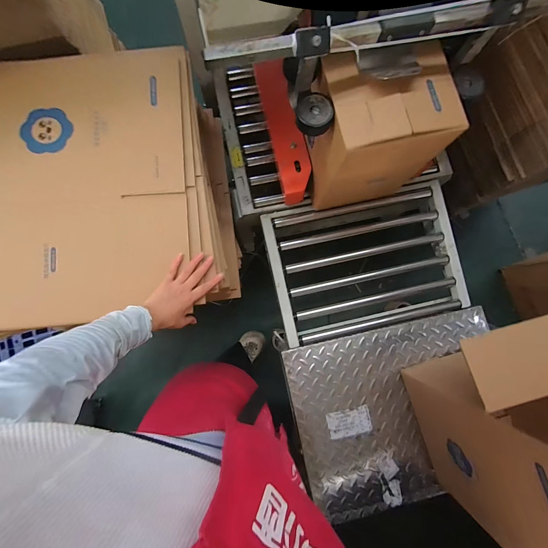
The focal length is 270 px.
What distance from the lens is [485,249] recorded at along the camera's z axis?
1.476m

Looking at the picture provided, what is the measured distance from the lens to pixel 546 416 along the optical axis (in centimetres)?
60.1

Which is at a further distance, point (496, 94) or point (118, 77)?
point (496, 94)

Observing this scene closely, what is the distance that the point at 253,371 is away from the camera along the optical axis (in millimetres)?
1302

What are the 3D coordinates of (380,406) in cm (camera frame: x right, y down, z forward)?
(32.3, 40.2, 81.6)

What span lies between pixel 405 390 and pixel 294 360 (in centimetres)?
34.9

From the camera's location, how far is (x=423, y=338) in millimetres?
844

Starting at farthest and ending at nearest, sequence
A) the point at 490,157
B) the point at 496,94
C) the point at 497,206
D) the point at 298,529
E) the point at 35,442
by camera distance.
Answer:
the point at 497,206 > the point at 490,157 > the point at 496,94 > the point at 298,529 > the point at 35,442

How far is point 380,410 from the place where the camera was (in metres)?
0.814

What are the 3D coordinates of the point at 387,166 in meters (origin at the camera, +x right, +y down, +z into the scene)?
(0.269, -0.254, 0.638)

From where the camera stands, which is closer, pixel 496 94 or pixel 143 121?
pixel 143 121

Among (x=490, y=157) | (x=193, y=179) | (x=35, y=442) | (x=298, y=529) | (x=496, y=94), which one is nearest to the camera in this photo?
(x=35, y=442)

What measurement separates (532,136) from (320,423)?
1.031 meters

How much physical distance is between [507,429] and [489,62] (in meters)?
0.970

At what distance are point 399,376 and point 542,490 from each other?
15.82 inches

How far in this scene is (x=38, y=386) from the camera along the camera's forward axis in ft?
0.867

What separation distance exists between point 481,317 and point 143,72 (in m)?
1.169

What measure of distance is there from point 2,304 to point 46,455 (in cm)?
71.1

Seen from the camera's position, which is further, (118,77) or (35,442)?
(118,77)

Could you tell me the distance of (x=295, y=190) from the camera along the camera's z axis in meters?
0.781

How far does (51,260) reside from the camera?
56.4cm

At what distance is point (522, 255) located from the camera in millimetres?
1503

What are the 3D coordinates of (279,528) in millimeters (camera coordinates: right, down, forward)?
(5, 202, 214)
